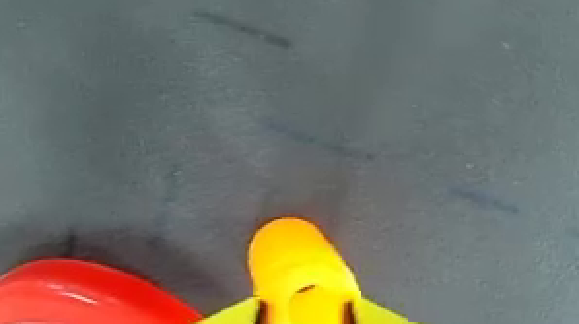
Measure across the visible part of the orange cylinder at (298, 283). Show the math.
True size ≈ 2.6 cm
Edge pixels: (264, 300), (345, 262)
Apparent size = √((345 − 264)² + (300 − 262)²) = 89 px
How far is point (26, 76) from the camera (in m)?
0.144
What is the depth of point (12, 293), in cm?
12.5
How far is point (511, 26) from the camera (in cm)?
16.1
